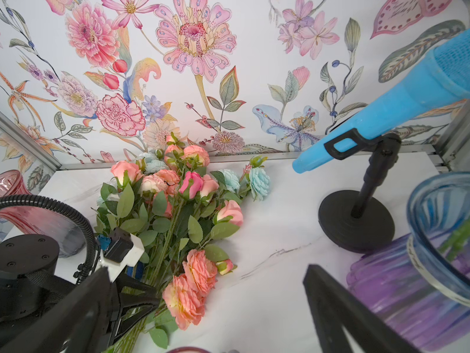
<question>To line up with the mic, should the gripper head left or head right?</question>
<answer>Right.</answer>
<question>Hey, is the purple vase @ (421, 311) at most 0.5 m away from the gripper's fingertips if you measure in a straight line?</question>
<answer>Yes.</answer>
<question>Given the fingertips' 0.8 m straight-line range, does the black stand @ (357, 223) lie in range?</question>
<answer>Yes.</answer>
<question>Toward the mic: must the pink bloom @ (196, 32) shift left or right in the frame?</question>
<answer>Right.</answer>
